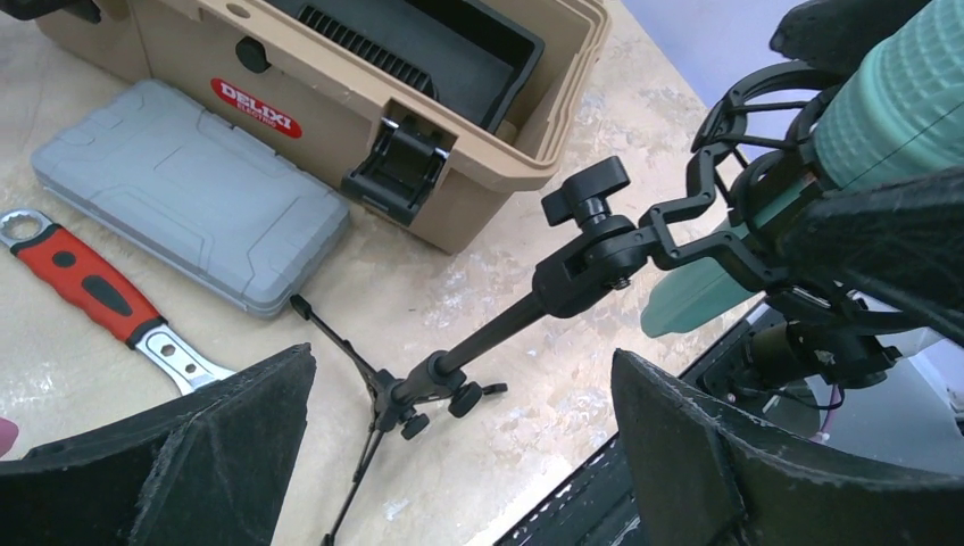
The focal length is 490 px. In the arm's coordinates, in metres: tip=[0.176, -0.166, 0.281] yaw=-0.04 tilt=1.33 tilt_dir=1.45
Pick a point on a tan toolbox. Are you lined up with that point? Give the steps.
Tan toolbox: at (302, 118)
Going straight down, the gripper lands at: (356, 459)
Gap right in the image: about -0.083 m
Gap up in the image: about 0.238 m
Image right, in the arm's axes = (cos(yaw), sin(yaw)) = (cos(-0.04), sin(-0.04)) = (0.999, -0.040)
Image up, in the arm's axes = (-sin(yaw), cos(yaw)) = (0.040, 0.999)
Move = gap right * image right + gap up * image up = -0.083 * (0.999, -0.040) + 0.238 * (0.040, 0.999) = (-0.073, 0.241) m
New position = tip + move = (0.176, -0.166) + (-0.073, 0.241) = (0.103, 0.075) m
Distance to move = sqrt((-0.073)^2 + 0.241^2) = 0.252 m
Lined up (within 0.02 m)? 0.252 >= 0.02, so no
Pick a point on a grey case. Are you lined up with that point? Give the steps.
Grey case: at (161, 171)
Going straight down, the gripper lands at: (356, 459)
Gap right in the image: about -0.174 m
Gap up in the image: about 0.190 m
Image right, in the arm's axes = (cos(yaw), sin(yaw)) = (cos(-0.04), sin(-0.04)) = (0.999, -0.040)
Image up, in the arm's axes = (-sin(yaw), cos(yaw)) = (0.040, 0.999)
Move = gap right * image right + gap up * image up = -0.174 * (0.999, -0.040) + 0.190 * (0.040, 0.999) = (-0.166, 0.197) m
New position = tip + move = (0.176, -0.166) + (-0.166, 0.197) = (0.010, 0.031) m
Distance to move = sqrt((-0.166)^2 + 0.197^2) = 0.258 m
Lined up (within 0.02 m)? 0.258 >= 0.02, so no
